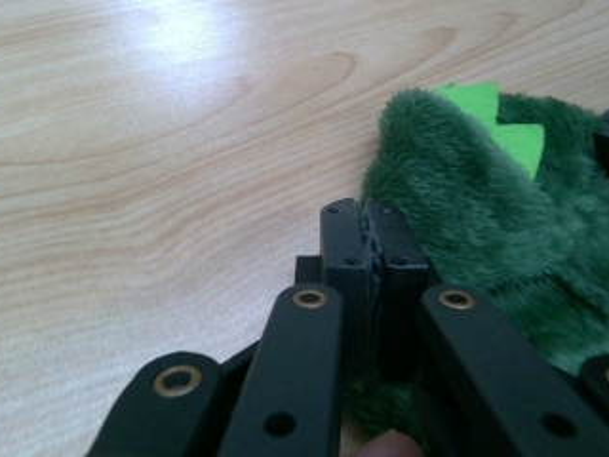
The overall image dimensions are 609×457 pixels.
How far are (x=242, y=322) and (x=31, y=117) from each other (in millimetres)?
90

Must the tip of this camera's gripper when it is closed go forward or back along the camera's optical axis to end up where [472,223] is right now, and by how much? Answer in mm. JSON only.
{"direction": "back", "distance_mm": 18}

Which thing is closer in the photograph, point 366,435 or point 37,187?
point 366,435

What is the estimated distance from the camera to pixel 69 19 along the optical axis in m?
0.146

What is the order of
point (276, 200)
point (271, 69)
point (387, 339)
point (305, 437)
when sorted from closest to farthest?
point (305, 437) < point (387, 339) < point (276, 200) < point (271, 69)

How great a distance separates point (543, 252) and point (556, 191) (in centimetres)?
2.2

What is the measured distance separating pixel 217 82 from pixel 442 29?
97 mm

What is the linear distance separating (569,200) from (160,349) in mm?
110

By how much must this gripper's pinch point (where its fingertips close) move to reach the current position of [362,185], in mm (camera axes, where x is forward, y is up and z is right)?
(11, 20, 5)

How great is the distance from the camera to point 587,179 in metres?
0.110

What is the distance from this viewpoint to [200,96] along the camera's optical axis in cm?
13.7

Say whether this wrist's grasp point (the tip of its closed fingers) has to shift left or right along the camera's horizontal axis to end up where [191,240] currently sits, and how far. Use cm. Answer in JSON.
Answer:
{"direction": "left", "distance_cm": 4.3}

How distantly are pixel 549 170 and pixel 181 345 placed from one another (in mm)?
107

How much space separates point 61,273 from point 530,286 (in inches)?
4.49

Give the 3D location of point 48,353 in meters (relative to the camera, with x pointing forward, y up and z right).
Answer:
(0.096, -0.029, -0.059)

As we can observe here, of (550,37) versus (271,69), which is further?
(550,37)

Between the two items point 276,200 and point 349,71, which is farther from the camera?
point 349,71

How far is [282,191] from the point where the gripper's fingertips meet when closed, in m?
0.029

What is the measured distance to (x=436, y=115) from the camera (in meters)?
0.099

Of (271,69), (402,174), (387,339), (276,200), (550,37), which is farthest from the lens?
(550,37)

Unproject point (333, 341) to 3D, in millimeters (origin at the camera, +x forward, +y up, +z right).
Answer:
(60, -16, 4)

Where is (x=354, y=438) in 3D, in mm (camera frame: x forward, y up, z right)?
(81, -42, 10)

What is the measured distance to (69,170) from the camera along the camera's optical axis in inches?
4.66

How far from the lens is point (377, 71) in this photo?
0.152 meters

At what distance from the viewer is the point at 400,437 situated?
2.90 inches

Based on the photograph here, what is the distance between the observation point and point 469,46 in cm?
16.6

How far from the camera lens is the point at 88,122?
12.6 cm
